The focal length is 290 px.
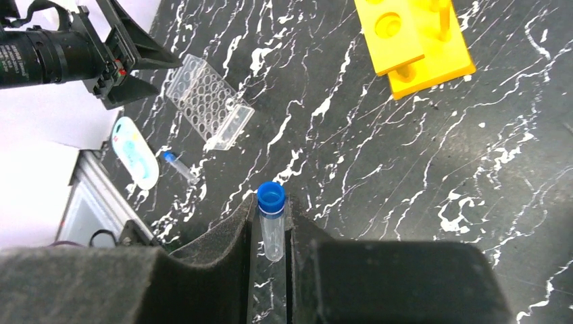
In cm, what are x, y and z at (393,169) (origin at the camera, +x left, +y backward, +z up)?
(-11.7, -32.1, -0.5)

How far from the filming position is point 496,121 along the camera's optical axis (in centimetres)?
27.5

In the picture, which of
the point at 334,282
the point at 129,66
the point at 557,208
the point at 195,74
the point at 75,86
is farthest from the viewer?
the point at 75,86

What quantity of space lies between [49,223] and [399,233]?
773mm

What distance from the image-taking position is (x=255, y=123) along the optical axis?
41.4 cm

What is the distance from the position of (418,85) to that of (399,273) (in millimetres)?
306

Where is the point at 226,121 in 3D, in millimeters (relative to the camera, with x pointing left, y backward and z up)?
(83, -399, 59)

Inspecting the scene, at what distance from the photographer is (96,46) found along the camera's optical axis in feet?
1.14

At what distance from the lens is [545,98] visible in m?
0.26

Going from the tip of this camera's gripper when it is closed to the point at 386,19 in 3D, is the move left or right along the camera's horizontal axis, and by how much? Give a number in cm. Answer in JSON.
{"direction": "right", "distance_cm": 9.0}

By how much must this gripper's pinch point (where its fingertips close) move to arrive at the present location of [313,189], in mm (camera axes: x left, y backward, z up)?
(-42, -220, -13)

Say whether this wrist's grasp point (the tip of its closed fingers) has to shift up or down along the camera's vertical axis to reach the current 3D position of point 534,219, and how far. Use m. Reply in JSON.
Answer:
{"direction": "down", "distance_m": 0.031}

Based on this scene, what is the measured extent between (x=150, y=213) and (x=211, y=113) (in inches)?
9.00

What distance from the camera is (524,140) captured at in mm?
264

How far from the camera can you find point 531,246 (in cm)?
26.1

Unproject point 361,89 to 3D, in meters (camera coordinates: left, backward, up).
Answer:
(-0.087, -0.339, 0.088)

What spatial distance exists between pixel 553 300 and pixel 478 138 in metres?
0.15

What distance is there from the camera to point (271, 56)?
401 millimetres

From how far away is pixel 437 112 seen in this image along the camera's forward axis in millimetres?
299

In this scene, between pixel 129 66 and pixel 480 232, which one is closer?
pixel 480 232

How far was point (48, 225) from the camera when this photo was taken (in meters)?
0.68

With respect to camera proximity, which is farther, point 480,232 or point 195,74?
point 195,74

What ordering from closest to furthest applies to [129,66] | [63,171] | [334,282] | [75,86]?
[334,282], [129,66], [75,86], [63,171]

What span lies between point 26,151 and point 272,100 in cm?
51.0

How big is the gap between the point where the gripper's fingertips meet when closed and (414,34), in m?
0.18

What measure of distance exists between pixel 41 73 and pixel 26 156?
0.35 m

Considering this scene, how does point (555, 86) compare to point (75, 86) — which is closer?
point (555, 86)
